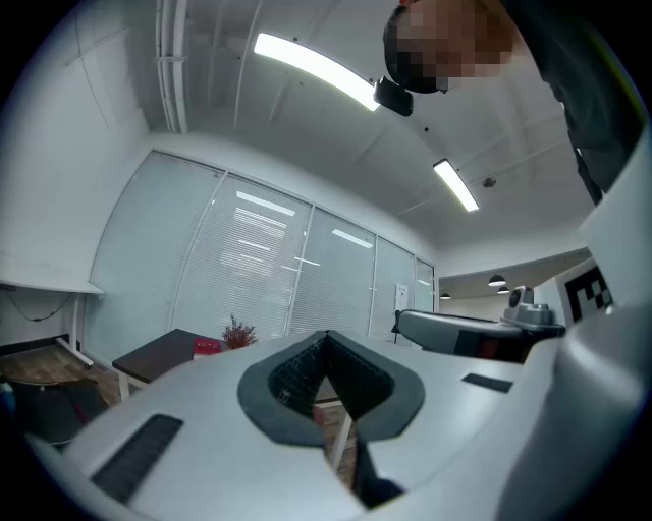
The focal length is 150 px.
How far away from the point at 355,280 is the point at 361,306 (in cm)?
37.1

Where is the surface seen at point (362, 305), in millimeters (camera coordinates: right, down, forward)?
(485, 648, 2002)

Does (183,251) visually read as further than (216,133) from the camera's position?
No

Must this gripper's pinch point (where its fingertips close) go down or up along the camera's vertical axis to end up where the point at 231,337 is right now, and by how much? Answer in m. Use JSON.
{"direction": "down", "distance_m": 0.442}

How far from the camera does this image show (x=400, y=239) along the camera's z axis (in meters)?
2.783

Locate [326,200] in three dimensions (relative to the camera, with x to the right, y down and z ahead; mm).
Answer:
(3, -801, 2076)

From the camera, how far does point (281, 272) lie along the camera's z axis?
5.229ft

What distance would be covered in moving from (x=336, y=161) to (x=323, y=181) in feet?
2.029

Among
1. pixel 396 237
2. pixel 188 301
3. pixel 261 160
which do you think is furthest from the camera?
pixel 396 237

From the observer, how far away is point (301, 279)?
167.1 centimetres

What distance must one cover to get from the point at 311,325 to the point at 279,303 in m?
0.428

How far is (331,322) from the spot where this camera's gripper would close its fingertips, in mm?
1781

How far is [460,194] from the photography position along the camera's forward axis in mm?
1741

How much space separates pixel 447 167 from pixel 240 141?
2.677 metres

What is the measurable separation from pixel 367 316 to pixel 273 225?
1.694m

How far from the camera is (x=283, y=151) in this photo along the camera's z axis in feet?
6.220

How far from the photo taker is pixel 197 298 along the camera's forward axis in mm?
1149

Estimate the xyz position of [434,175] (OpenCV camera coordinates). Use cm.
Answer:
(210.0, -160.8, 241.7)

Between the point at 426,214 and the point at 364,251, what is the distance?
2462 mm

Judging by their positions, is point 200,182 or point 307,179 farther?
point 307,179

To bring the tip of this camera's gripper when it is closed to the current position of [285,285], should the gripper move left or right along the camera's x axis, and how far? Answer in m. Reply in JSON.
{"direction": "left", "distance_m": 0.437}

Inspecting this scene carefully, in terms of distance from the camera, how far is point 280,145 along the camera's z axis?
74.42 inches

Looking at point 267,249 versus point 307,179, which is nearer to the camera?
point 267,249

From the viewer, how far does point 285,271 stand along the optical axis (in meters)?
1.616

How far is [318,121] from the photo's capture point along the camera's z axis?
200.4 cm

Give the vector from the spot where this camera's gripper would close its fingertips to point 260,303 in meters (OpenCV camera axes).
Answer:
(-0.662, 0.402, 1.316)

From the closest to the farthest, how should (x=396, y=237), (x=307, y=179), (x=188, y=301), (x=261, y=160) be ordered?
(x=188, y=301) < (x=261, y=160) < (x=307, y=179) < (x=396, y=237)
